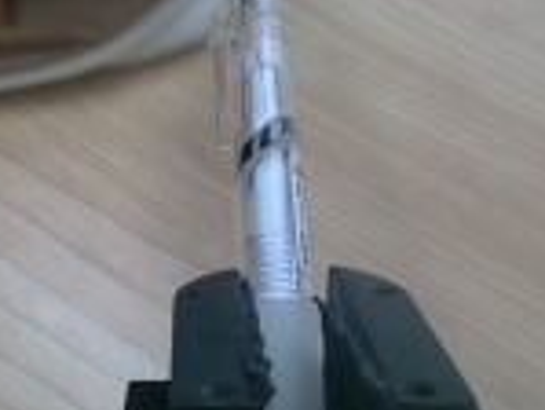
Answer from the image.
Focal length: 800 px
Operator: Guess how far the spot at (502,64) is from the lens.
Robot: Estimated at 20.6 centimetres.
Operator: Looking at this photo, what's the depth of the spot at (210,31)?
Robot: Approximately 21.4 centimetres.
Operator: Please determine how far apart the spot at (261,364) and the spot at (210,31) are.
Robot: It comes to 14.7 centimetres.
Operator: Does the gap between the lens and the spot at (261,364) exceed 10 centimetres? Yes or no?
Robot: no
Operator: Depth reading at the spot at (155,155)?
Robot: Roughly 18.9 centimetres from the viewpoint.
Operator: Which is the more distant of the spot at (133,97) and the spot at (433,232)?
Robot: The spot at (133,97), it's more distant.
